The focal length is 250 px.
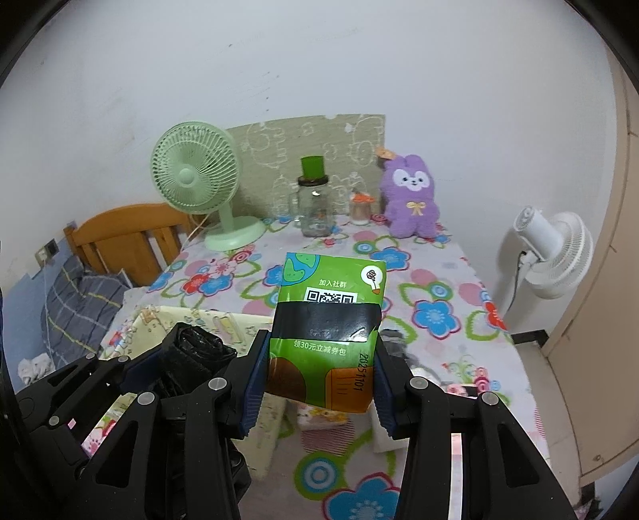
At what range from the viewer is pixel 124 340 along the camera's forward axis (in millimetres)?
227

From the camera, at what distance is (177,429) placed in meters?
0.063

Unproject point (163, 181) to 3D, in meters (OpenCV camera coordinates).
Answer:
(-0.337, -0.204, 0.436)

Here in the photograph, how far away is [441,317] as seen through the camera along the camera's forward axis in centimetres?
35.0

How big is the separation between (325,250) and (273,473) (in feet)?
1.436

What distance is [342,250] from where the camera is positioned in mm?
533

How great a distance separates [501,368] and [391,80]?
25.91 inches

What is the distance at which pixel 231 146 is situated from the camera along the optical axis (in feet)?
1.393

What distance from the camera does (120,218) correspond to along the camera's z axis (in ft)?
2.353

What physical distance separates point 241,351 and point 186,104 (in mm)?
701

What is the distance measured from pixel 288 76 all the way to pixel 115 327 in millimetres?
816

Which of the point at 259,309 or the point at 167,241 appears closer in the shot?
the point at 259,309

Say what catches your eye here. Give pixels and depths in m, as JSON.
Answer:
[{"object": "small jar", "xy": [360, 208], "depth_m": 0.598}, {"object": "green cap", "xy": [312, 167], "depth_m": 0.506}, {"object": "floral table", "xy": [435, 292], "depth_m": 0.396}, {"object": "wooden chair", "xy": [128, 236], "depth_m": 0.769}, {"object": "purple plush rabbit", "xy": [411, 196], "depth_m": 0.525}, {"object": "green desk fan", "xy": [200, 184], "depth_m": 0.445}]

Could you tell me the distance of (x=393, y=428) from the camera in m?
0.065

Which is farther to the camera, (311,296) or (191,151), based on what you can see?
(191,151)

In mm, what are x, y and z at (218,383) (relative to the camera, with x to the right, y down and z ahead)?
(-35, 39, 77)

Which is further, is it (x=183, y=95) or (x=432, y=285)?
(x=183, y=95)

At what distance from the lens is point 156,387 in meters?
0.108
